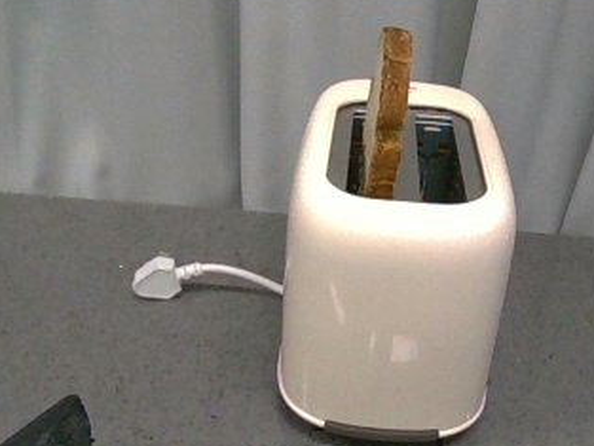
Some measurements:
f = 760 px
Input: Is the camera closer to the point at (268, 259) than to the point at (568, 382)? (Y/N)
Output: N
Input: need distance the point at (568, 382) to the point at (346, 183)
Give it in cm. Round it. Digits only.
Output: 24
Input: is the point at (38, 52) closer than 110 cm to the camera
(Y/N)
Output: Y
